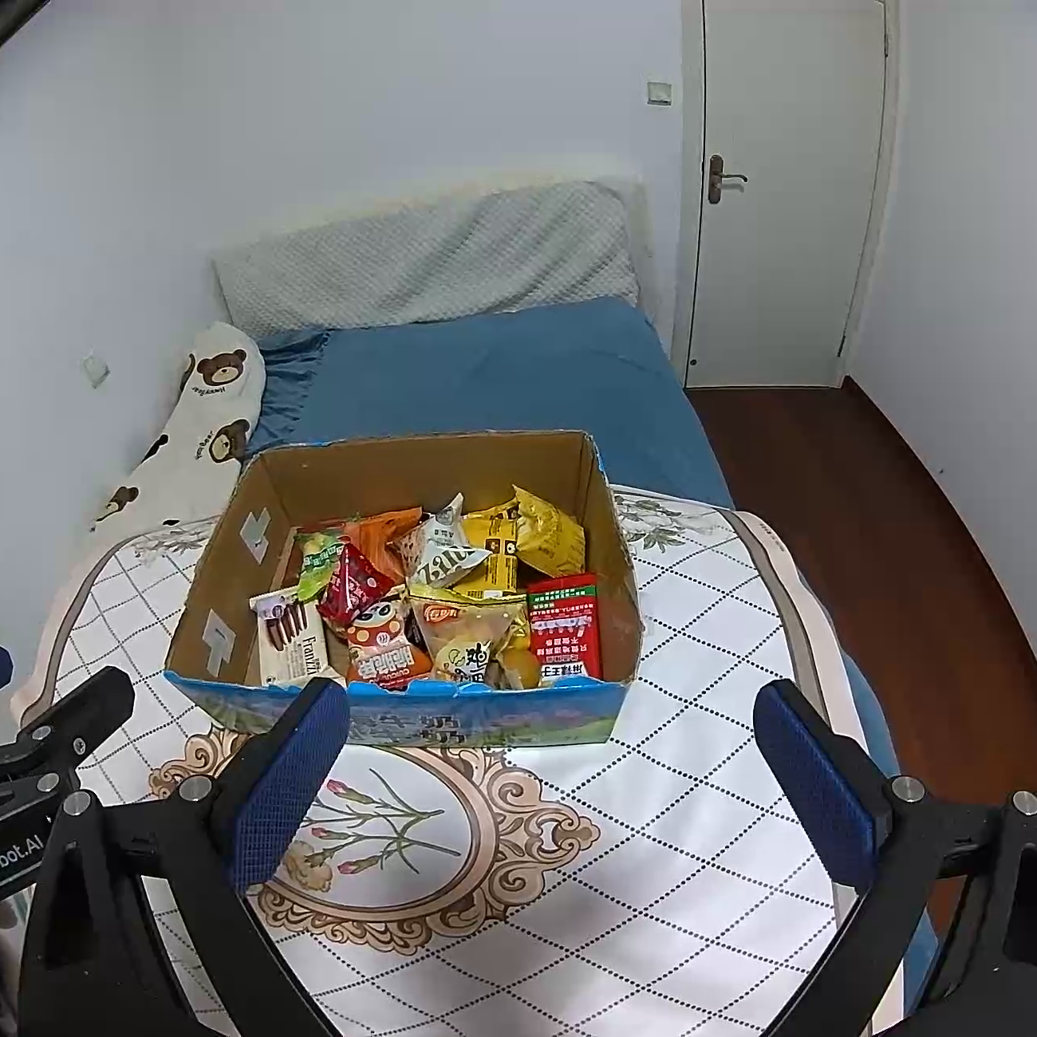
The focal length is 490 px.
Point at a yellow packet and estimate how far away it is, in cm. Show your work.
Location: (550, 538)
Edge pixels: (549, 503), (552, 576)
Size in the image = √((552 - 549)² + (576 - 503)²) = 73 px
True size ≈ 6.6 cm
Depth = focal length × true size / size in the image = 490 × 6.6 / 73 = 44.3 cm
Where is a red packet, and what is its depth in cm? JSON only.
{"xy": [360, 585], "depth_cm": 38.6}
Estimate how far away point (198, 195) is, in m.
1.07
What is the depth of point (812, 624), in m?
0.42
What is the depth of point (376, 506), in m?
0.49
